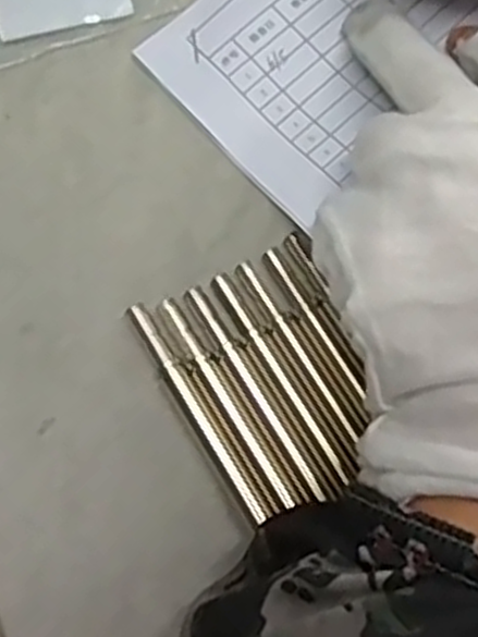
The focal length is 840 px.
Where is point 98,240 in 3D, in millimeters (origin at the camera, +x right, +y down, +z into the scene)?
(-40, -23, 251)

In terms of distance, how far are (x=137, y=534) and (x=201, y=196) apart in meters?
0.093

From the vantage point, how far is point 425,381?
183mm

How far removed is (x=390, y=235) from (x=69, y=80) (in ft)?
0.411

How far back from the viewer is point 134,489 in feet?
0.785

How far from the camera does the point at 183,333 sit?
0.783 feet

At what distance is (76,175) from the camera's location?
0.837 ft

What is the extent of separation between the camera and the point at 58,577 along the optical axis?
237 mm

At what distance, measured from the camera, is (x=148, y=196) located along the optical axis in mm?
252

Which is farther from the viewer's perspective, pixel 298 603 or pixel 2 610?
pixel 2 610

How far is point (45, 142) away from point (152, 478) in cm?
10.3

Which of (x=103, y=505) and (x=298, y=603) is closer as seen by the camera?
(x=298, y=603)

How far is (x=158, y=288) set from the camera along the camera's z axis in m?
0.244

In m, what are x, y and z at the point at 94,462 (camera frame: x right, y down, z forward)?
(-0.038, 0.037, 0.242)

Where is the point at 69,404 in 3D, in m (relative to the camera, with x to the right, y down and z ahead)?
(-0.045, 0.022, 0.245)

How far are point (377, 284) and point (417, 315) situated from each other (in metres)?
0.011

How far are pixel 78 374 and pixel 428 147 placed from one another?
0.116 meters

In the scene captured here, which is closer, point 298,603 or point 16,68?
point 298,603

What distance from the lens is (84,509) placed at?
0.786 feet

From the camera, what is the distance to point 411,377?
185 mm

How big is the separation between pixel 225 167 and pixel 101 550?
4.27 inches
